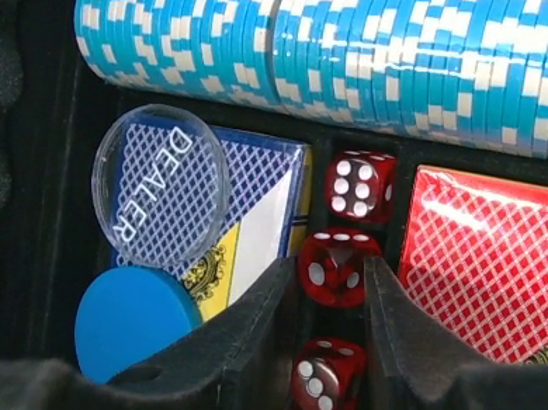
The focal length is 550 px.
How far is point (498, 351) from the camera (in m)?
0.134
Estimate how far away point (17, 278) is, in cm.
17.7
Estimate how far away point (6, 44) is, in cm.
17.0
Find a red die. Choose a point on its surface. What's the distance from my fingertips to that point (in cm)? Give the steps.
Where the fingertips would meet: pixel (329, 271), depth ~ 14.9 cm
Red die: pixel (330, 259), depth ~ 14.8 cm
Ahead = object depth - fingertip depth = 14.8 - 14.9 = -0.1 cm
Right of the fingertips ~ 0.0 cm
Down from the fingertips ~ -0.3 cm
Straight-line distance = sqrt(ahead**2 + right**2 + down**2) = sqrt((-0.1)**2 + 0.0**2 + (-0.3)**2) = 0.3 cm
